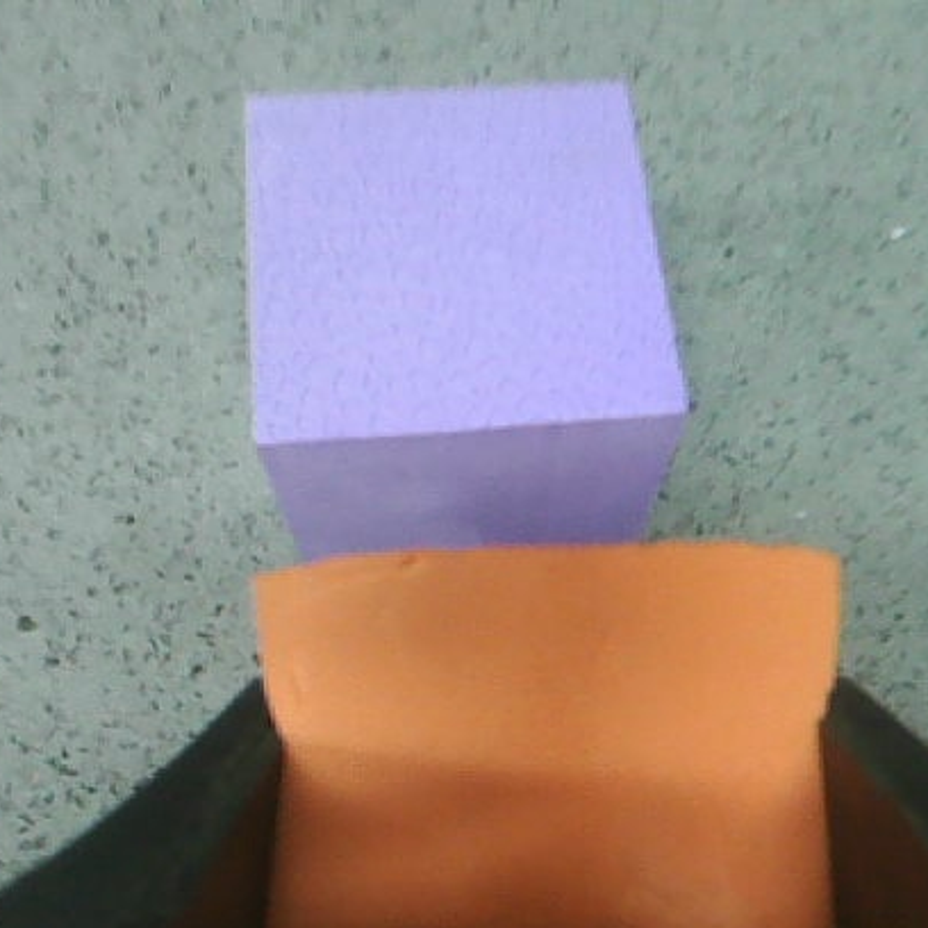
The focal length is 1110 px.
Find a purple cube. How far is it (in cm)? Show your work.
Position in the image: (469, 385)
Edge pixels: (250, 328), (666, 308)
Size in pixels = sqrt((666 - 250)^2 + (328 - 308)^2) = 416 px
True size: about 5.9 cm
Distance = focal length * true size / size in pixels = 1110 * 5.9 / 416 = 15.7 cm
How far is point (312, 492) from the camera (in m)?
0.165
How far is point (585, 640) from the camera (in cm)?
10.5
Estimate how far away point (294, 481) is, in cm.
16.1
